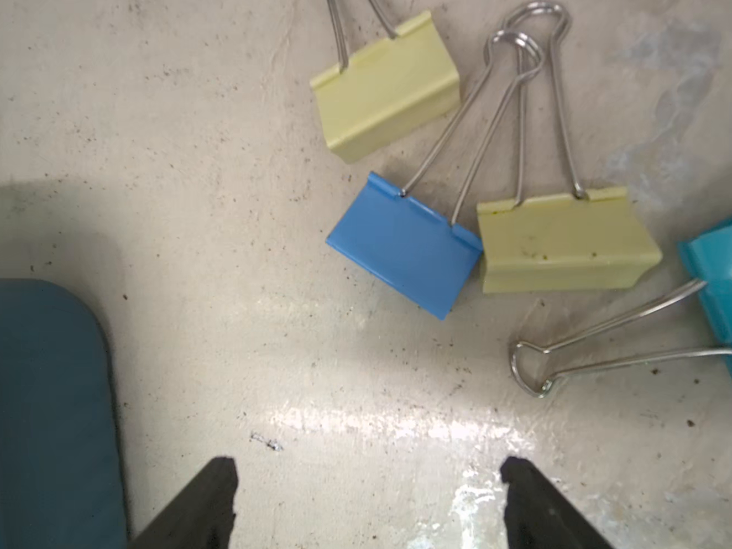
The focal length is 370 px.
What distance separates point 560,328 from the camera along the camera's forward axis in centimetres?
14.4

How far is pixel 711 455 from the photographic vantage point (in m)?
0.134

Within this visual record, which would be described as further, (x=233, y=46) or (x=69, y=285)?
(x=69, y=285)

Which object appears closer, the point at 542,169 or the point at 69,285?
the point at 542,169

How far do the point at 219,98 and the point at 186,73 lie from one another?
2.1 cm

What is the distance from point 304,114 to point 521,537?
0.516 feet

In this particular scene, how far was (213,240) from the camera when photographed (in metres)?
0.177

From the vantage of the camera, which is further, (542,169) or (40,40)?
(40,40)

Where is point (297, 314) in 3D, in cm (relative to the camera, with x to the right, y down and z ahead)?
(-3.1, 1.7, 16.9)

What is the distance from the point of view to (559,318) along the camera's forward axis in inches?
5.67

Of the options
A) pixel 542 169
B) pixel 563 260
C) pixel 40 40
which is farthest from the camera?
pixel 40 40

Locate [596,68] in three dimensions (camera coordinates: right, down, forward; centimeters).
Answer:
(8.4, -7.0, 13.5)

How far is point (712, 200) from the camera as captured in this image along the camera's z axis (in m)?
0.129

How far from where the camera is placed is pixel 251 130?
169mm

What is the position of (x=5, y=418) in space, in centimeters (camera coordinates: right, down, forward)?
(-13.5, 5.0, 14.0)

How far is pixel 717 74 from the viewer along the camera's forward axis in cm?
12.6

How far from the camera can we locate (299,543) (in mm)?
176

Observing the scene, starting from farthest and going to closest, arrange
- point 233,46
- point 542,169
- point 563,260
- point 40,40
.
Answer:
point 40,40 > point 233,46 > point 542,169 > point 563,260

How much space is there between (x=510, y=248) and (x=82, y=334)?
20.0 cm

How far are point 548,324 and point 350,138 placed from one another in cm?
10.1

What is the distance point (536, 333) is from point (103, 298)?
210 millimetres

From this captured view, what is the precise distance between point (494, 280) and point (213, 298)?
0.421ft

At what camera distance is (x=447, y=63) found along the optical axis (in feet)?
0.417
